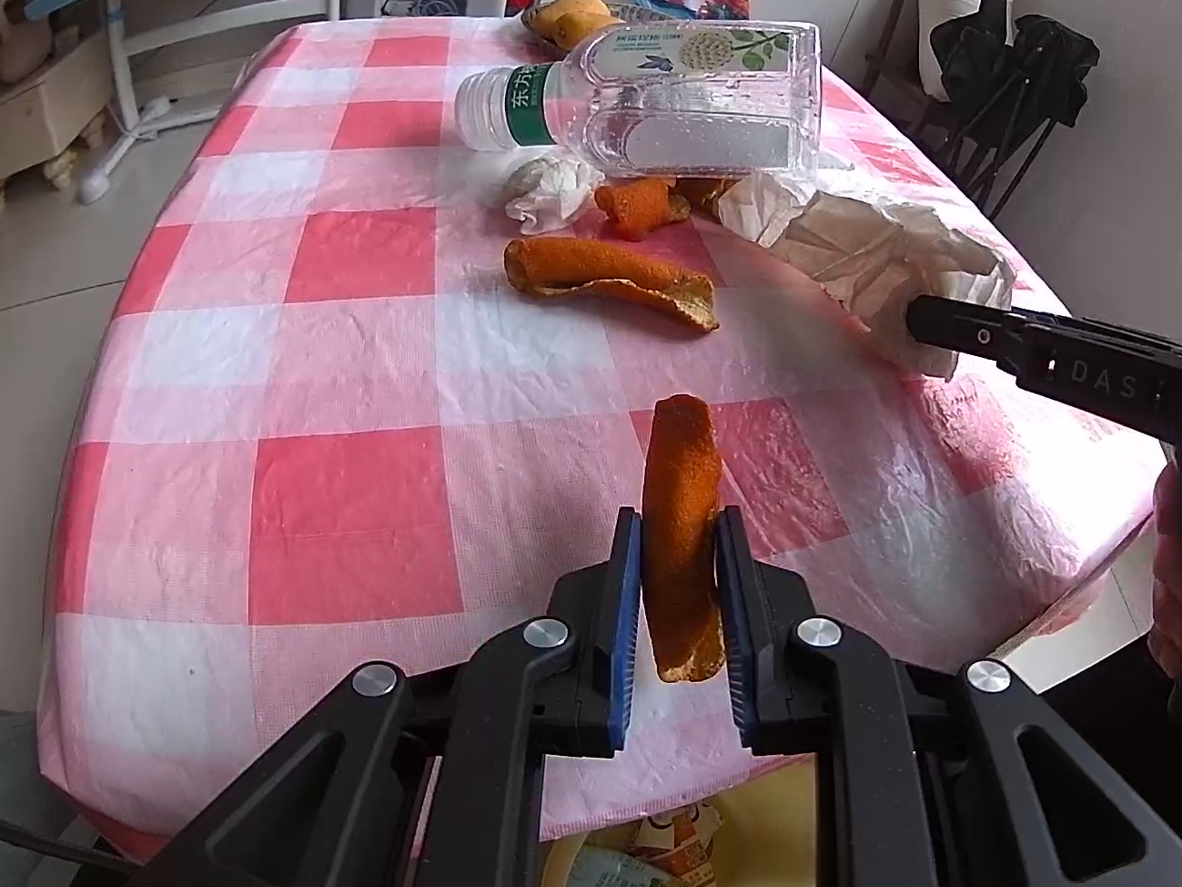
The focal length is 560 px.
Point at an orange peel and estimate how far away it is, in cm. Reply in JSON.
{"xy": [545, 266], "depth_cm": 17.9}
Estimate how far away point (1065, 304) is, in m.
1.12
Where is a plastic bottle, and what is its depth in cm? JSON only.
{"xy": [646, 97], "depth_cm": 18.7}
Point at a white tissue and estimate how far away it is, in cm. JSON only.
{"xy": [555, 184], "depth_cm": 20.3}
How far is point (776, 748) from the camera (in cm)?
6.7
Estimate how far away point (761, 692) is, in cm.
7.0
